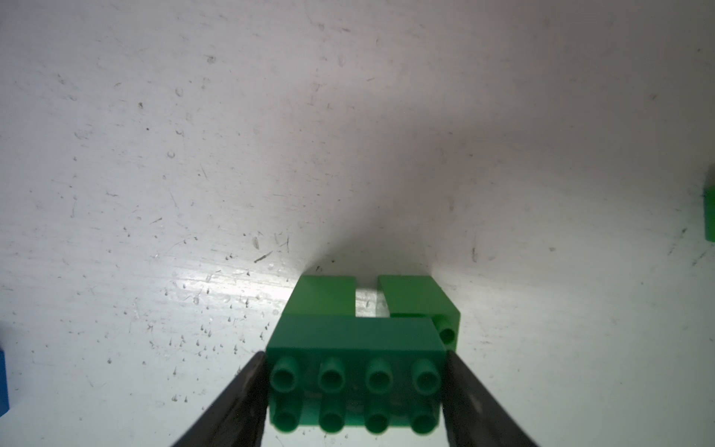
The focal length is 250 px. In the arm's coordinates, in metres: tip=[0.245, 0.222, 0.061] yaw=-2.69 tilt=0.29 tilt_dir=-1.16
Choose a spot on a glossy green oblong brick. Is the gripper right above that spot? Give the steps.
Glossy green oblong brick: pixel (356, 336)
Going straight down, the gripper lands at: (357, 364)
Offset right in the image ≈ -0.001 m
Offset up in the image ≈ 0.014 m
Image right, in the arm's axes = (cos(yaw), sin(yaw)) = (cos(-2.69), sin(-2.69)) = (-0.900, -0.436)
Image up, in the arm's axes = (-sin(yaw), cos(yaw)) = (0.436, -0.900)
Move = offset right × image right + offset up × image up = -0.001 × (-0.900, -0.436) + 0.014 × (0.436, -0.900) = (0.007, -0.012) m
New position = tip + move = (0.245, 0.222) + (0.007, -0.012) = (0.252, 0.210) m
Distance to move = √(0.007² + (-0.012)²) = 0.014 m
Lined up (within 0.02 m)? 0.014 < 0.02, so yes
